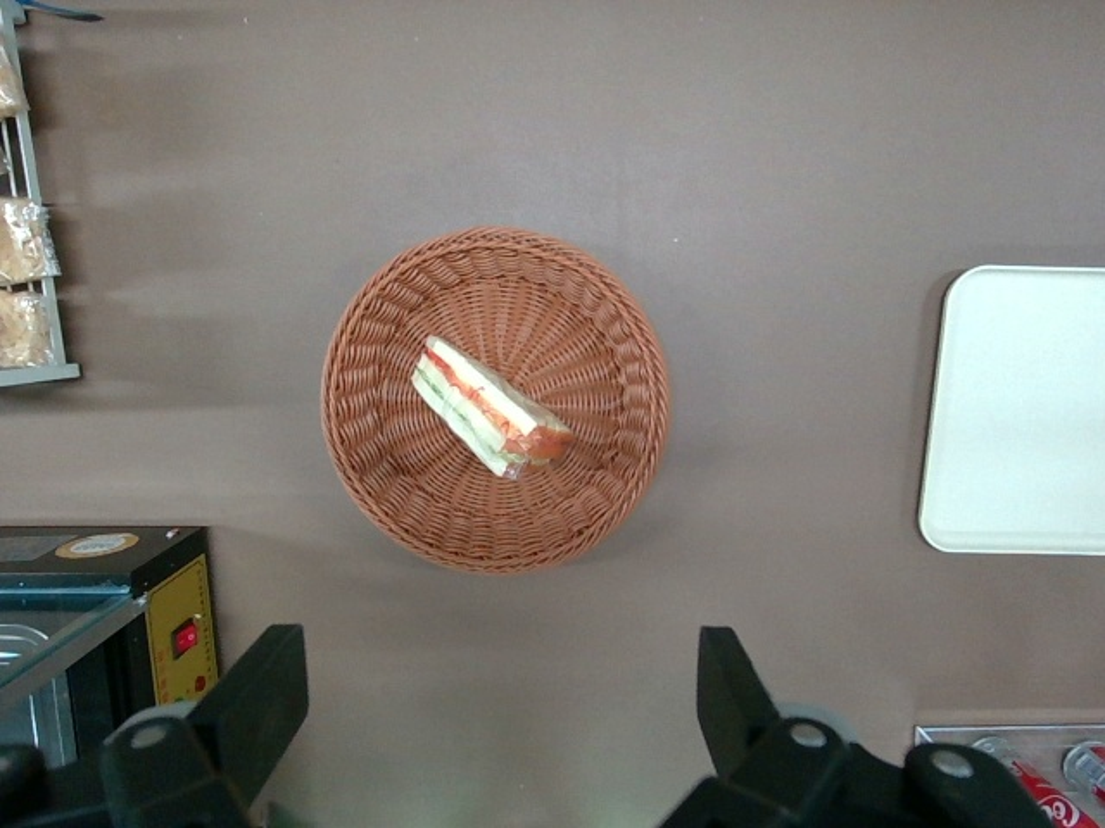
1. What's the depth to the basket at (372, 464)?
0.600 meters
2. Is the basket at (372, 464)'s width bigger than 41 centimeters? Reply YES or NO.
NO
